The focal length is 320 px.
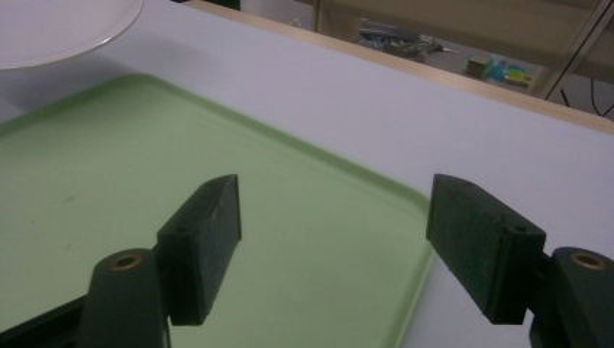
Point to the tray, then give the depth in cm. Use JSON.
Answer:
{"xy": [93, 210], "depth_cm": 24.1}

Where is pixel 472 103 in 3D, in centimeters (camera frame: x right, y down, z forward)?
(21.3, -8.9, 40.0)

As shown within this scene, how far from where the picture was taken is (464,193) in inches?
3.48

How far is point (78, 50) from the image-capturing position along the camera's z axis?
0.289 m

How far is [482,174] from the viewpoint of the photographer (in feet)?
1.006

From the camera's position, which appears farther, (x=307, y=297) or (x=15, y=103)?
(x=15, y=103)

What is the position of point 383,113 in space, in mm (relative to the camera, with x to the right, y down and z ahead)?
(90, -70, 369)

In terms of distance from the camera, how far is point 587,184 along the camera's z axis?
1.006ft

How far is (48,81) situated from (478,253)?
1.512 ft

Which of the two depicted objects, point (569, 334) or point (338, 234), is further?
point (338, 234)

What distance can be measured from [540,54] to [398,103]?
2.666 feet

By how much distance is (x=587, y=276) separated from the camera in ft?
0.202

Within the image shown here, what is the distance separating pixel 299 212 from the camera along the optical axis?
255 millimetres

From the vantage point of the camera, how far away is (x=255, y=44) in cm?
47.8

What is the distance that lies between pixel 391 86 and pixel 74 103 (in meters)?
0.372

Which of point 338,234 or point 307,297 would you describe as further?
point 338,234

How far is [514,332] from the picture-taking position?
0.201 meters

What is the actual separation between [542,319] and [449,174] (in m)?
0.254
